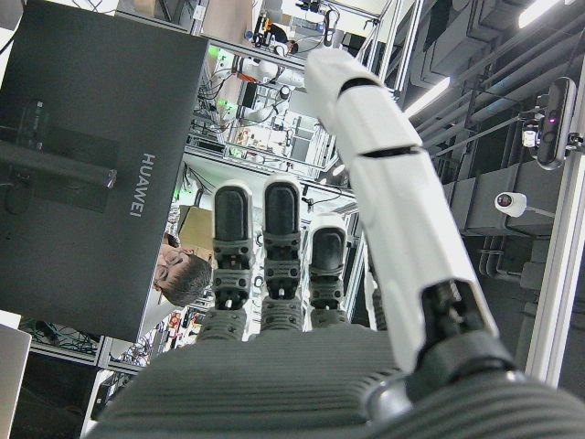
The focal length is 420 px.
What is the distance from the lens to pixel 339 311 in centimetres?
20.5

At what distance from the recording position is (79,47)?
69.4 cm

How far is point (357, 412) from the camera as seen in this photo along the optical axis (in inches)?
3.18

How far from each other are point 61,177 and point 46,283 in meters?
0.177

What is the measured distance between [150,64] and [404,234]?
0.711 metres

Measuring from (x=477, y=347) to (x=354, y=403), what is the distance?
0.027m

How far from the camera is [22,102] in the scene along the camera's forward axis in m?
0.690

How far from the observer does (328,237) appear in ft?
0.672

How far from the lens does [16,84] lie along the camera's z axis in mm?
690

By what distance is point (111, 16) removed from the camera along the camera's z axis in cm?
69.7

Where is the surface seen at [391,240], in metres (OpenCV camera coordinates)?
(0.020, 0.004, 0.088)

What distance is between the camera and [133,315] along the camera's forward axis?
27.27 inches

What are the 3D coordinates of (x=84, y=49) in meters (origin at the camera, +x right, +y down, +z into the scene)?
(-0.344, -0.284, 0.694)

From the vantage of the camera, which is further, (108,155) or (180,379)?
(108,155)

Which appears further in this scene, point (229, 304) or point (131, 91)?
point (131, 91)

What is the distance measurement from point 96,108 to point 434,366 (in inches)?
29.13

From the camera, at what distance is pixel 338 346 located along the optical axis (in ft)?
0.394

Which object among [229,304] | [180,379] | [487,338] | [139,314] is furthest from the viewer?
[139,314]

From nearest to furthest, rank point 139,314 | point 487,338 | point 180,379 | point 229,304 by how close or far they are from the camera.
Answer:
1. point 487,338
2. point 180,379
3. point 229,304
4. point 139,314

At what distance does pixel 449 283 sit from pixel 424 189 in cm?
2.1

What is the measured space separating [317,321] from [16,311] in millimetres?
698

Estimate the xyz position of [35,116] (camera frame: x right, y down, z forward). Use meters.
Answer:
(-0.423, -0.173, 0.692)

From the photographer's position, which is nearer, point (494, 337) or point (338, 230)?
point (494, 337)
